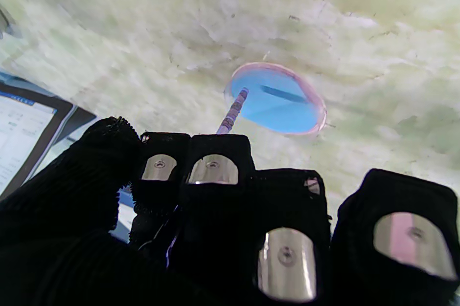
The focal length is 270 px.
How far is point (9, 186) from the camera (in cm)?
60.0
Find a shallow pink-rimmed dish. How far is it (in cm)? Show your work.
Location: (274, 98)
Endpoints: (232, 76), (324, 122)
Span in pixels = sqrt((324 - 232)^2 + (122 - 76)^2) = 103 px
Real span: about 8.8 cm
Distance from the camera = focal length * real span / span in pixels = 270 * 8.8 / 103 = 23.1 cm
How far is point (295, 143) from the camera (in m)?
0.275
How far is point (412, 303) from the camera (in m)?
0.052
